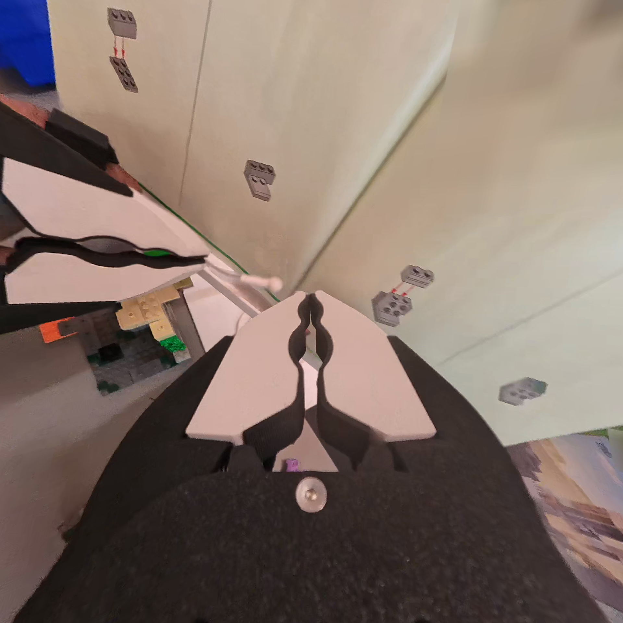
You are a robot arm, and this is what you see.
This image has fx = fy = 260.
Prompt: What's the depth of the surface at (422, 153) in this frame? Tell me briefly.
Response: 102mm.

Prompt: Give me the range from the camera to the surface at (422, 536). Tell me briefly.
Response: 44mm.

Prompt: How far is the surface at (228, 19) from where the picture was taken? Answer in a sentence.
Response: I'd estimate 109mm.

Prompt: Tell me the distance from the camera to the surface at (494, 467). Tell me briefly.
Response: Depth: 57mm.

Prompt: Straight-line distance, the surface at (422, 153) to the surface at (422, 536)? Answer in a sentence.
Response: They're about 118mm apart.

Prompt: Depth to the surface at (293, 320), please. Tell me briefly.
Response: Close to 104mm.

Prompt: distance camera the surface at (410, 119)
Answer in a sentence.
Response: That's 99mm.

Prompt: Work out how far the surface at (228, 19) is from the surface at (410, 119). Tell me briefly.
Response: Straight line: 87mm.

